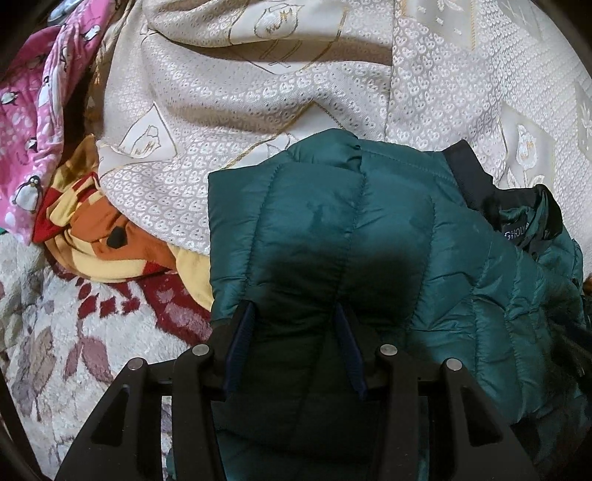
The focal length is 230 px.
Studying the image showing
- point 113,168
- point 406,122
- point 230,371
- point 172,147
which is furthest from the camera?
point 172,147

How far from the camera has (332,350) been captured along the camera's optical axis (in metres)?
0.097

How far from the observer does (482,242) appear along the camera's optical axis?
112 millimetres

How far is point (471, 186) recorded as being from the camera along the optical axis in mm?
137

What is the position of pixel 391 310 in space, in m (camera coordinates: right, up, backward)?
(0.047, -0.031, -0.104)

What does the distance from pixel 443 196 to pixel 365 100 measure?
108 mm

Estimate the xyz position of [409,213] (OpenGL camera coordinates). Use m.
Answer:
(0.065, 0.020, -0.118)

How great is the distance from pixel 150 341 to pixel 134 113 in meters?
0.301

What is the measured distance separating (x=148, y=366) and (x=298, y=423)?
0.224ft

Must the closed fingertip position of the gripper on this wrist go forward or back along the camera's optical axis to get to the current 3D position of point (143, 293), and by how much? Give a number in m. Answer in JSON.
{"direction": "forward", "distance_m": 0.040}

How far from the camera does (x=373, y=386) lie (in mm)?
61

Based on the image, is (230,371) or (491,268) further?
(491,268)

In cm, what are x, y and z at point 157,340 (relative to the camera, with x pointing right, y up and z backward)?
(-10.2, -6.8, -13.5)

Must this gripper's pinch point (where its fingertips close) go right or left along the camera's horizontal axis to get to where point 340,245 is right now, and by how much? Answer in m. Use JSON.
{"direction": "right", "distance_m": 0.022}

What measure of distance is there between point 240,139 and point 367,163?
0.122 metres

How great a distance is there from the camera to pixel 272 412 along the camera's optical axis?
0.083 m

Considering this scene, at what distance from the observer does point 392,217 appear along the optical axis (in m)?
0.117

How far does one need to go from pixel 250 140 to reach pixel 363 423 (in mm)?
228

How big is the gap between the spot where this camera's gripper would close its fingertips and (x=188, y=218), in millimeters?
113

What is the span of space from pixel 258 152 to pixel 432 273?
172 millimetres

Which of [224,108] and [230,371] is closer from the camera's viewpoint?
[230,371]

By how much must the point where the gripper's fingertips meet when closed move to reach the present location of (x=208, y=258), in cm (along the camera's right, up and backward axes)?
(-6.7, 2.7, -3.5)

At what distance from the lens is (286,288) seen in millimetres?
106

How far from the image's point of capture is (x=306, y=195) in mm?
123

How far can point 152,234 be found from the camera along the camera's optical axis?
0.162m

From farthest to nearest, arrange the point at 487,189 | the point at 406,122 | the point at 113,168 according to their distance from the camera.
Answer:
the point at 113,168, the point at 406,122, the point at 487,189
